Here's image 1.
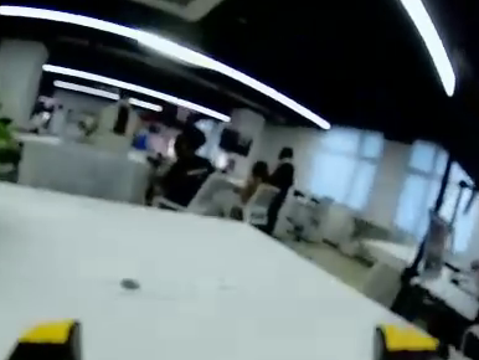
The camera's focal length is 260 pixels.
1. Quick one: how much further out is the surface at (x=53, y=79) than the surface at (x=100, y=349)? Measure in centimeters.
393.2 centimeters.
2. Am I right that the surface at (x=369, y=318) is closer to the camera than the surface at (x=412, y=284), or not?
Yes.
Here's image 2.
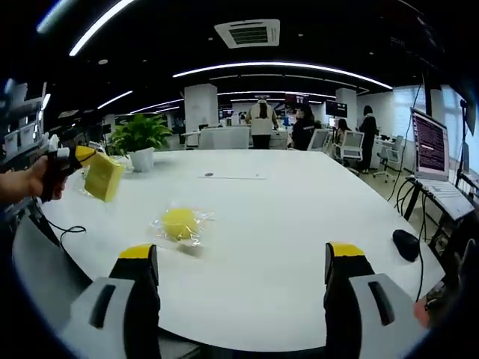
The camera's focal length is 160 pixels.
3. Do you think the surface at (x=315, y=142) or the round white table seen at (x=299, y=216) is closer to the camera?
The round white table seen at (x=299, y=216).
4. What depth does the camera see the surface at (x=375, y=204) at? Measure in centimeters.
36.4 centimeters.
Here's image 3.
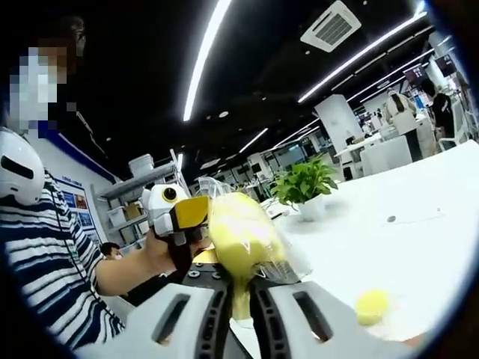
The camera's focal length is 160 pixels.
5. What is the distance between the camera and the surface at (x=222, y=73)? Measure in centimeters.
210.2 centimeters.
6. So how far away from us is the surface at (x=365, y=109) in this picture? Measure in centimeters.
380.6 centimeters.
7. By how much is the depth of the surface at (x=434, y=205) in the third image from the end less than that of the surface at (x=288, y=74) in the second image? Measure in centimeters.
331.7 centimeters.
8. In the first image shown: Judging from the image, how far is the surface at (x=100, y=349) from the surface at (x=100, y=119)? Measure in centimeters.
248.6 centimeters.
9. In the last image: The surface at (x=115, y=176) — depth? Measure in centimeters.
306.6 centimeters.
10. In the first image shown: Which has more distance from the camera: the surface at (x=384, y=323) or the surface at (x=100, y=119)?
The surface at (x=100, y=119).
